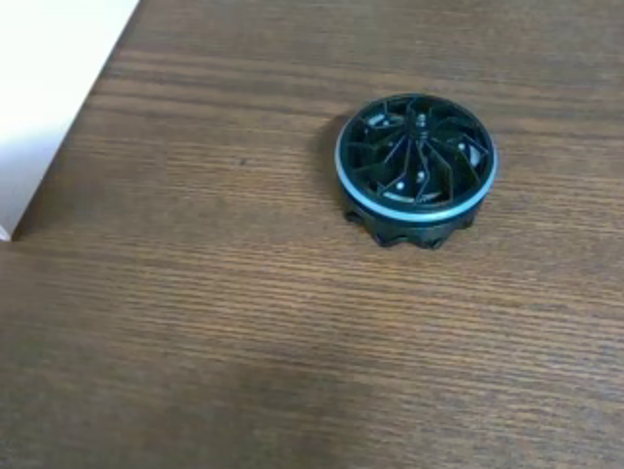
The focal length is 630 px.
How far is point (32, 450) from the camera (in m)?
0.191
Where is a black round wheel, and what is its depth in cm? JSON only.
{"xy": [418, 168], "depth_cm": 20.4}
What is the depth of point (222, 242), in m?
0.223
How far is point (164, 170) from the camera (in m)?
0.241
